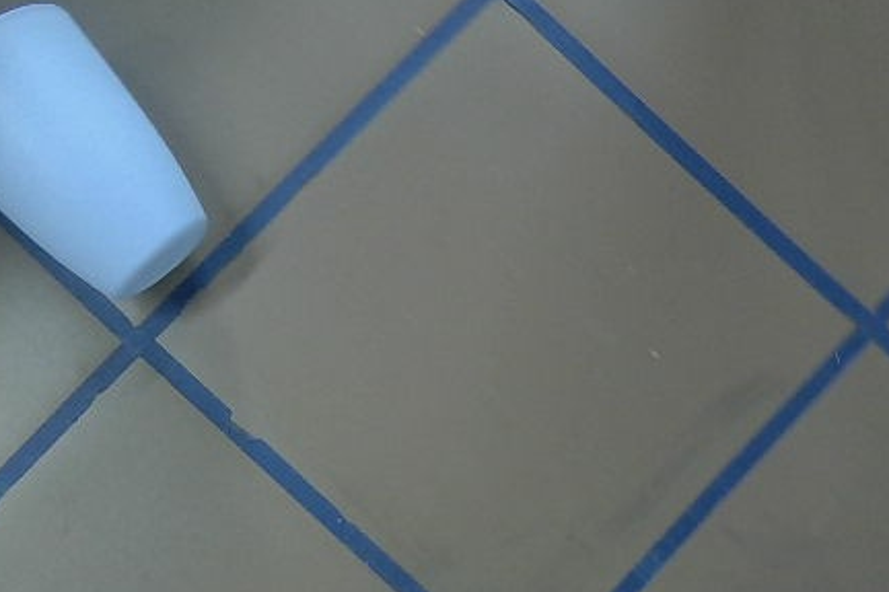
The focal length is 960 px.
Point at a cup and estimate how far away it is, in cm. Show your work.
Location: (19, 103)
Opposite edges: (5, 215), (129, 91)
Span in the image = sqrt((129 - 5)^2 + (215 - 91)^2) = 175 px
Actual span: about 6.9 cm
Depth = focal length * actual span / span in the image = 960 * 6.9 / 175 = 37.9 cm
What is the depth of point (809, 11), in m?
0.454
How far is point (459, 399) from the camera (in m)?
0.440
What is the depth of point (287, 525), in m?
0.434
